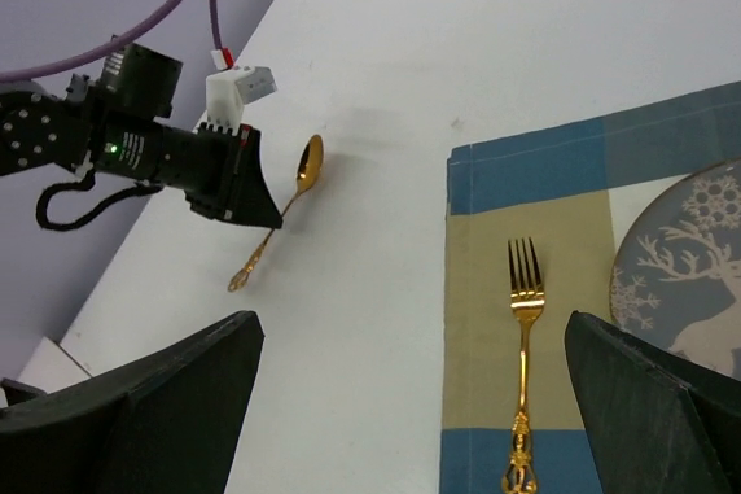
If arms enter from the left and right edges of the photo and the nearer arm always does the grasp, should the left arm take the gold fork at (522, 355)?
no

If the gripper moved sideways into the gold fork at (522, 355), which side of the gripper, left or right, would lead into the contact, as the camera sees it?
right

